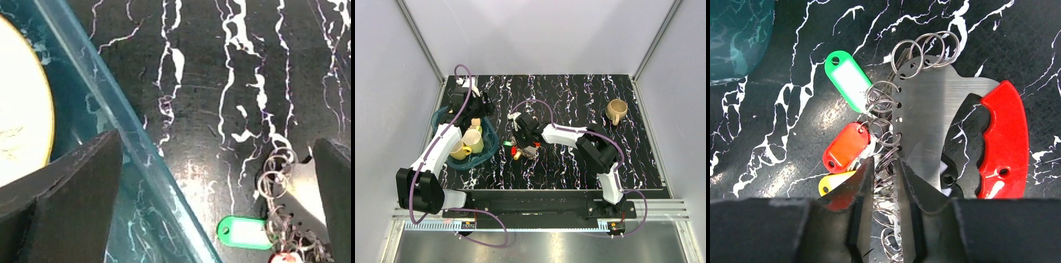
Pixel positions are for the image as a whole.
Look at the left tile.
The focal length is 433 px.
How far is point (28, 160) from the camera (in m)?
0.263
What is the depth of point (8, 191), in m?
0.090
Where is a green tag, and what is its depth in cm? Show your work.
Position in the image: (244, 231)
Opposite edges: (243, 247), (246, 218)
Size in pixels = √((246 − 243)² + (247 − 218)²) = 29 px
Real size ≈ 2.3 cm
Depth = focal length × real size ÷ size in pixels = 433 × 2.3 ÷ 29 = 34.3 cm
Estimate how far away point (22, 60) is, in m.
0.264
